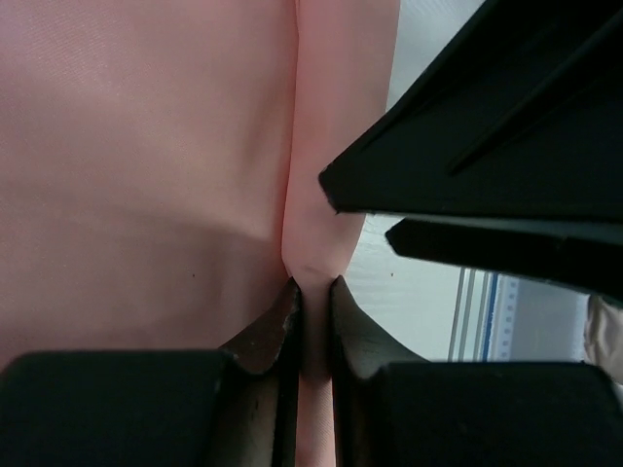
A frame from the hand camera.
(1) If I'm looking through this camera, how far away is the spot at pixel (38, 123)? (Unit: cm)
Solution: approx. 8.8 cm
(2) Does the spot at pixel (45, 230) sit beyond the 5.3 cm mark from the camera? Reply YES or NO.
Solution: YES
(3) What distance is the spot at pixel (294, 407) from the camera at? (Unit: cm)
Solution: approx. 9.9 cm
